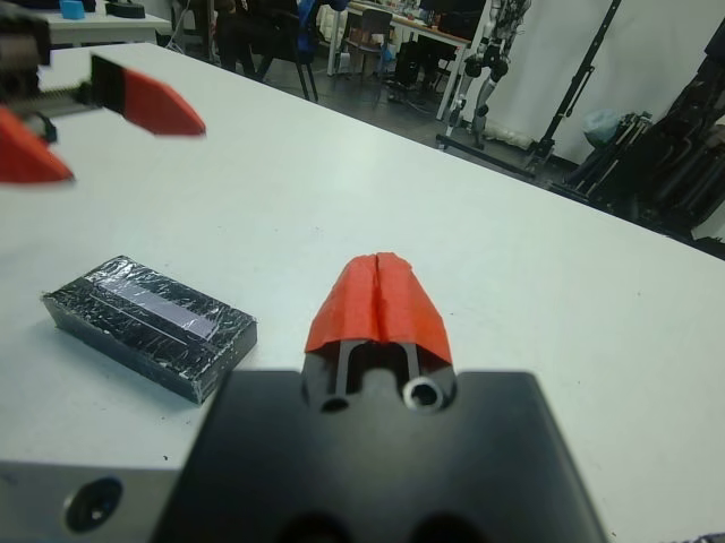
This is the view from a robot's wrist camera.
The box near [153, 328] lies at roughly 0.20 metres from the camera.
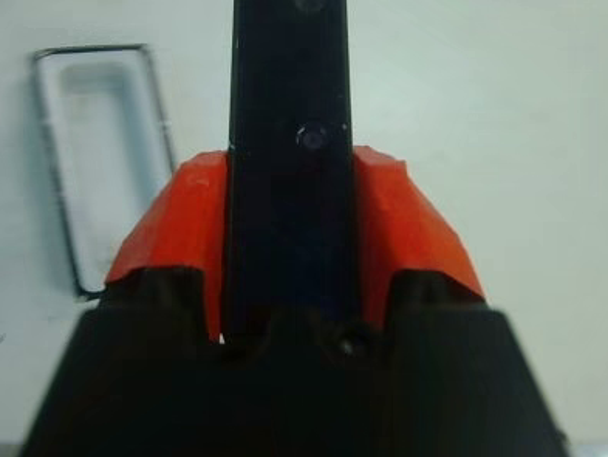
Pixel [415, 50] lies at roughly 0.28 metres from the camera.
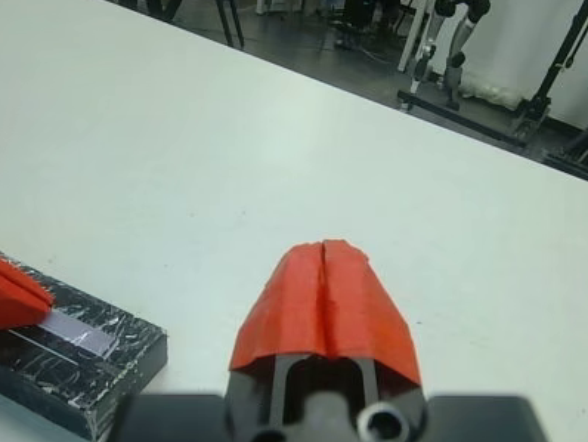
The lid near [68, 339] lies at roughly 0.21 metres from the camera.
